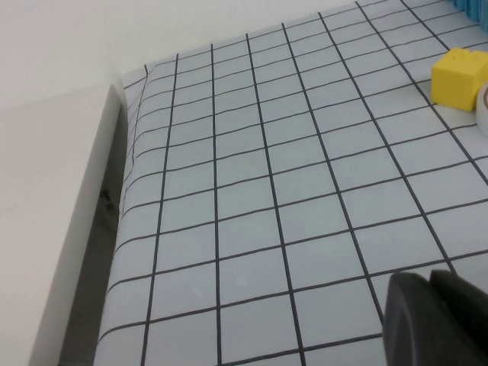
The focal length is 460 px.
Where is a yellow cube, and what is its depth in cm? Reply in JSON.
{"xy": [459, 76], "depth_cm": 36.0}
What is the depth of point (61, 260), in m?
0.392
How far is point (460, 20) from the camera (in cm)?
49.0
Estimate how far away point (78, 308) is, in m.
0.415
